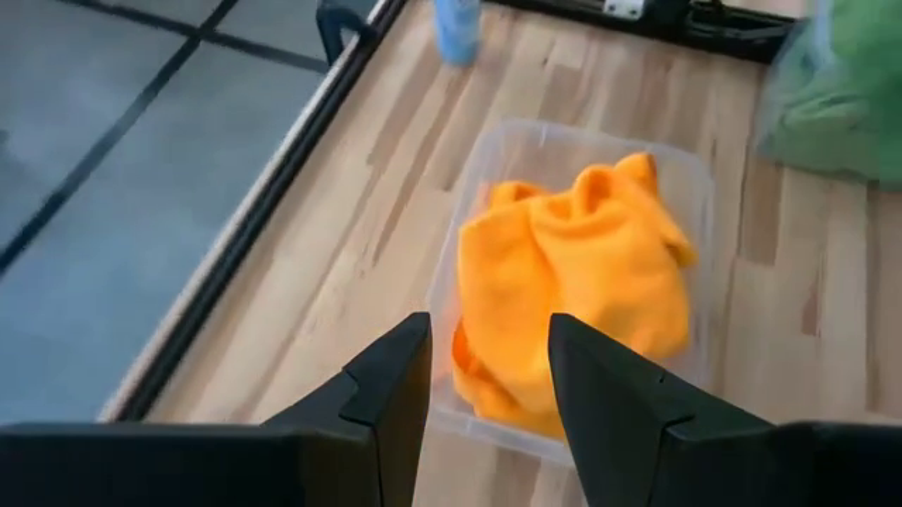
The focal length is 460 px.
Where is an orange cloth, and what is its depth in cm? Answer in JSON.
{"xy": [578, 252], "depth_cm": 30.2}
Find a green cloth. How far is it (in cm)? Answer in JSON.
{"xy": [832, 99], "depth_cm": 46.1}
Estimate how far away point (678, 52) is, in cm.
62.1
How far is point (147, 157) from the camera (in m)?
1.68
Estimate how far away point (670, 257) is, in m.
0.29
